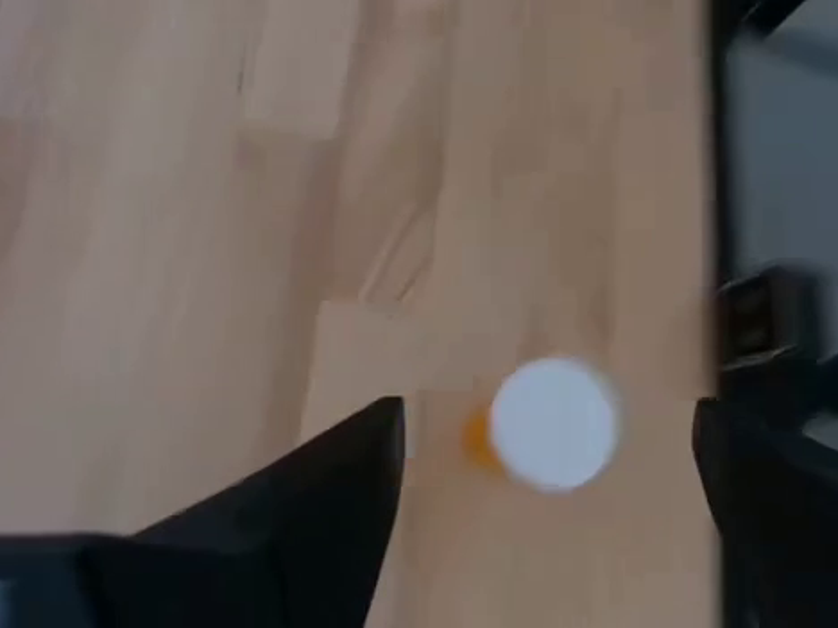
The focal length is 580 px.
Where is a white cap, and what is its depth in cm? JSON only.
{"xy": [555, 412], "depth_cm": 20.3}
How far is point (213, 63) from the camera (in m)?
0.267
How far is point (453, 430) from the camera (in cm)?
25.8
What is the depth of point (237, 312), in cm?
24.5
